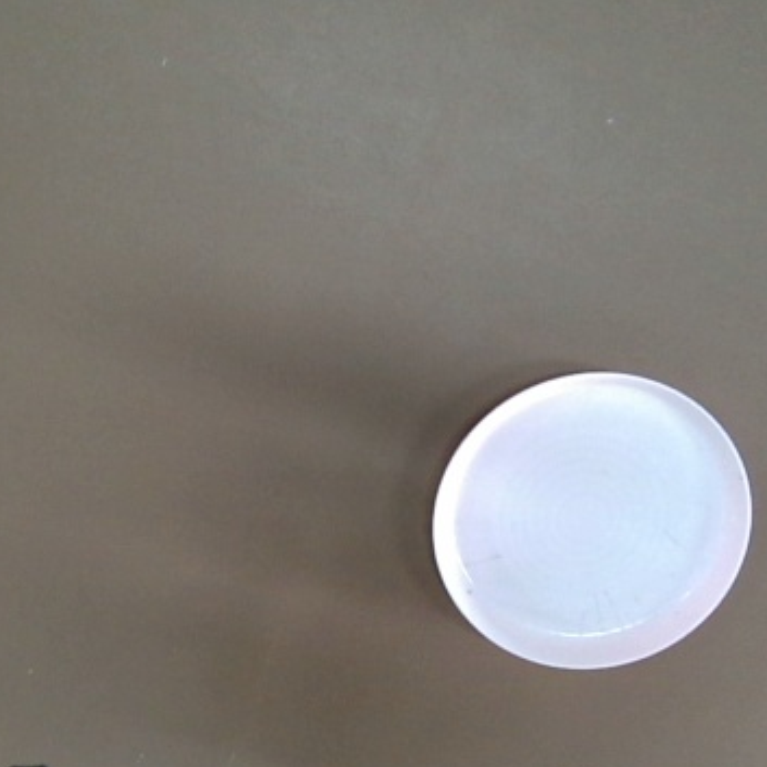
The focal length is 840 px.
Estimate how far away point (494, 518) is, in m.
0.508
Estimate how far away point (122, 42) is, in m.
0.452
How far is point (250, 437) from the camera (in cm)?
51.1
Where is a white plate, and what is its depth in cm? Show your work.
Pixel: (596, 505)
Opposite edges: (433, 521), (750, 521)
Apparent size = 750 − 433 = 317 px
Actual size ≈ 18.7 cm
Distance = focal length × actual size / apparent size = 840 × 18.7 / 317 = 49.6 cm
